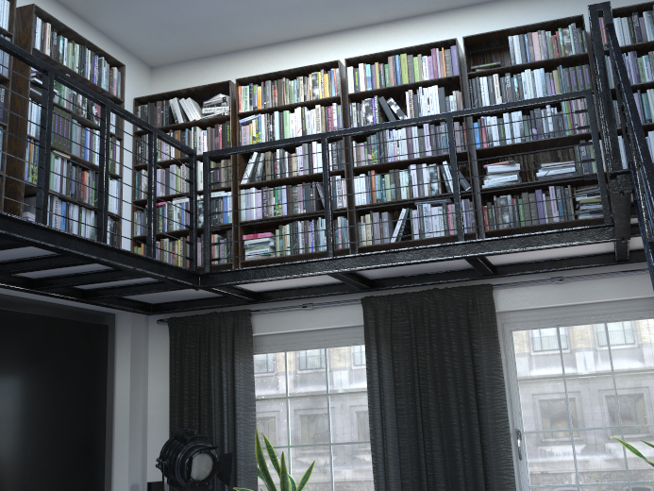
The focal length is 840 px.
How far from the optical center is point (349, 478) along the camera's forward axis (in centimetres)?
607

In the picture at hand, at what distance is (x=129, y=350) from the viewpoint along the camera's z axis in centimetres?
639

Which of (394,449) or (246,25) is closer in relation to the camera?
(394,449)

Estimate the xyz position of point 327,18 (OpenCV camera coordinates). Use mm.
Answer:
(-2, -1751, 6337)

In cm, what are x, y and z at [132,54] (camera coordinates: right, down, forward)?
(-160, -157, 681)

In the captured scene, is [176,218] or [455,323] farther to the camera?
[176,218]

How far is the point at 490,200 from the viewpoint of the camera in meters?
5.92

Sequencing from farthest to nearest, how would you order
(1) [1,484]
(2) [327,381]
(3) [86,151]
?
(2) [327,381], (3) [86,151], (1) [1,484]

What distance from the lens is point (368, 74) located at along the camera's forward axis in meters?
6.12

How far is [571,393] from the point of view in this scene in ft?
18.6

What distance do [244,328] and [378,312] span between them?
40.7 inches

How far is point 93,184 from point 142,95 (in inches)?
58.0

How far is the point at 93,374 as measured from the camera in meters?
6.12

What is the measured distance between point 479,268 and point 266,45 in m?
2.67

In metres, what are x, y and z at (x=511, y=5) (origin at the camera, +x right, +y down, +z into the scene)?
(1.39, -1.81, 6.12)

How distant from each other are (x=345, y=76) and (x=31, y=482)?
3.43m

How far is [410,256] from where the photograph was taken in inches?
200

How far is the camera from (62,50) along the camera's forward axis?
5484mm

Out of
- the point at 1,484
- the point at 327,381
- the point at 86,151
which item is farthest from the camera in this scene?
the point at 327,381

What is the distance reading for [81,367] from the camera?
19.7ft

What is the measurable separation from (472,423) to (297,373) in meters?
1.41

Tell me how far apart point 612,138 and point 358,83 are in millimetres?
2760
